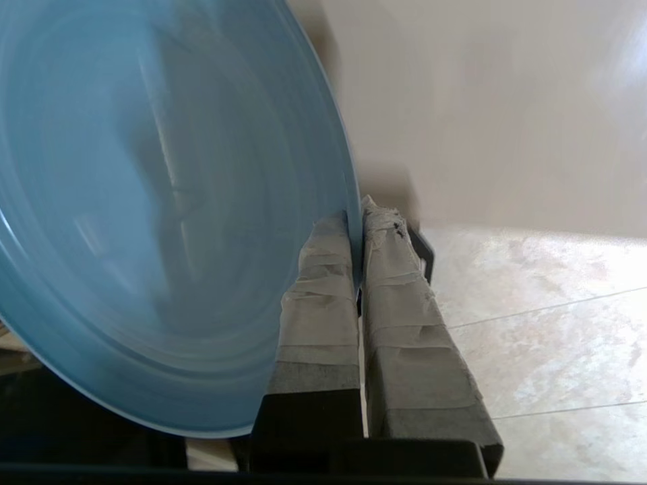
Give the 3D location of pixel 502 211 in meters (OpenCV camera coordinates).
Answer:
(0.081, -0.014, 0.197)

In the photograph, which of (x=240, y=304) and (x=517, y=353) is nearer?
(x=240, y=304)

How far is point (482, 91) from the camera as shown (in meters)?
0.181

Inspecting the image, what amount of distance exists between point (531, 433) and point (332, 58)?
141.8cm

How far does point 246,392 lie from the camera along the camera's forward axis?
0.608 feet

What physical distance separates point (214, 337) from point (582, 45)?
0.196m

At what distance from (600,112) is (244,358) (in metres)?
0.180

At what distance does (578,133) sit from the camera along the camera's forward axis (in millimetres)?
176

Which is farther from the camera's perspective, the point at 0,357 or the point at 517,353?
the point at 517,353

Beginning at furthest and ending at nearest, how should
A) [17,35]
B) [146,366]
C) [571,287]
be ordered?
[571,287] > [146,366] > [17,35]

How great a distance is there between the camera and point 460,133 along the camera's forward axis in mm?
190

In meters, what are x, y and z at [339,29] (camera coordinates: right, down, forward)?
(0.007, -0.093, 0.189)

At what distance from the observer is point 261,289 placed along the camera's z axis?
188 millimetres

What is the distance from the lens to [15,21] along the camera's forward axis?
6.67 inches

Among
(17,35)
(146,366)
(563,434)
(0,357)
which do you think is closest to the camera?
(17,35)

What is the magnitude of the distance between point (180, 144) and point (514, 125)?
14.1 cm

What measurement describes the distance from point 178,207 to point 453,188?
12.5 cm

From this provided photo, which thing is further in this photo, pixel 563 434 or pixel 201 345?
pixel 563 434

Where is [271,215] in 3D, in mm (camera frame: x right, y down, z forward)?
(-21, -11, 176)

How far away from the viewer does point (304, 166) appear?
0.157 meters

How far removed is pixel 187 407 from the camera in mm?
194

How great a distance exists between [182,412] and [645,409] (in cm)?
136.8

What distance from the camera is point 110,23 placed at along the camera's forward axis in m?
0.168
